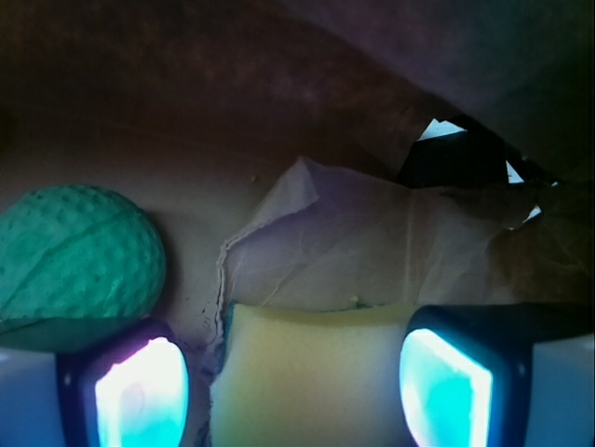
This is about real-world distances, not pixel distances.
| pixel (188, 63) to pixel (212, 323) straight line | 0.085 meters |
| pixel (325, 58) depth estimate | 0.090 meters |
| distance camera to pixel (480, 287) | 0.094 meters |
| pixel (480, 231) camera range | 0.096 meters |
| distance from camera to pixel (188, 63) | 0.098 meters |
